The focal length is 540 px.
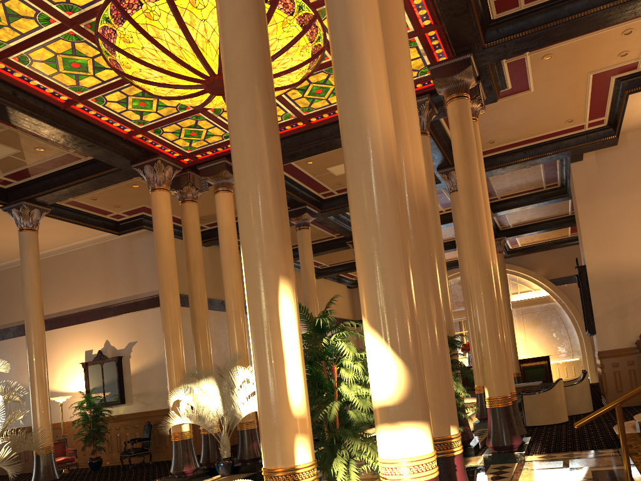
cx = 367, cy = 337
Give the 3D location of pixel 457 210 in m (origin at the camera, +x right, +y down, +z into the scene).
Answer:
(2.09, -2.87, 12.28)

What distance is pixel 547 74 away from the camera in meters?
9.37

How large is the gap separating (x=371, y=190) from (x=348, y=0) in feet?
4.07

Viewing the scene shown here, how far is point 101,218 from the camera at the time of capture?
13316mm

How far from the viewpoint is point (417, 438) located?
324cm

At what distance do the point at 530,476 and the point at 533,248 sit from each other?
18495mm

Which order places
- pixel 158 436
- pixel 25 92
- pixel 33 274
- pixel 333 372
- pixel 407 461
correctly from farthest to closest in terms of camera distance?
1. pixel 158 436
2. pixel 33 274
3. pixel 25 92
4. pixel 333 372
5. pixel 407 461

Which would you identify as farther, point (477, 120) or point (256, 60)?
point (477, 120)

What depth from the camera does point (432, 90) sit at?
9.32 meters

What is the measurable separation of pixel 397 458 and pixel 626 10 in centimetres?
739

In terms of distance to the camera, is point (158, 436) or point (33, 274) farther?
point (158, 436)

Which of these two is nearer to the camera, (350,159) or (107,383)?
(350,159)

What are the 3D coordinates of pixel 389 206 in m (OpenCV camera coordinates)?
(0.15, -0.80, 3.35)

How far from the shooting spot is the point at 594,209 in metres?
12.9

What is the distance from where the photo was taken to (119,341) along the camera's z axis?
14.8 metres

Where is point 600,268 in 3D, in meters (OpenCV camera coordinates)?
(5.55, -1.61, 12.79)

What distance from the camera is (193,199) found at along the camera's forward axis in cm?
1079

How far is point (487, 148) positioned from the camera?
12254mm

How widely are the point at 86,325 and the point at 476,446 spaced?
11771 mm

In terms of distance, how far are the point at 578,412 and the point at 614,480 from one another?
260 inches

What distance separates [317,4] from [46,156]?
20.0ft

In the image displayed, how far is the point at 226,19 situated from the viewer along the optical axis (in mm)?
3760

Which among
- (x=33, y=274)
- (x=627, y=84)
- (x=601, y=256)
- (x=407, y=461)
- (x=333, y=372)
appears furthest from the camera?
(x=601, y=256)
